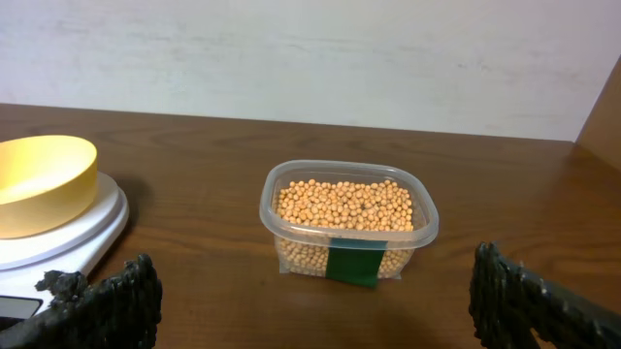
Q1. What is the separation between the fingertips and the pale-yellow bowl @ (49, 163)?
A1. That's about 362 mm.

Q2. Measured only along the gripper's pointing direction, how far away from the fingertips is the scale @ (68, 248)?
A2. The scale @ (68, 248): 148 mm.

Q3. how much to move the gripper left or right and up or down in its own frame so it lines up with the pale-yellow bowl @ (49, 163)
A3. Go 275 mm left and 57 mm down.

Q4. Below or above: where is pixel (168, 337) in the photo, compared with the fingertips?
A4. Pixel (168, 337) appears below the fingertips in the photo.

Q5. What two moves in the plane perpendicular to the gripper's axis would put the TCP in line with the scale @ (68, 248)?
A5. It's 211 mm left and 103 mm down in the gripper's frame.

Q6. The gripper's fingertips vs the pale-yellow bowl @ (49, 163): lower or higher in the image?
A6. The gripper's fingertips are lower in the image.

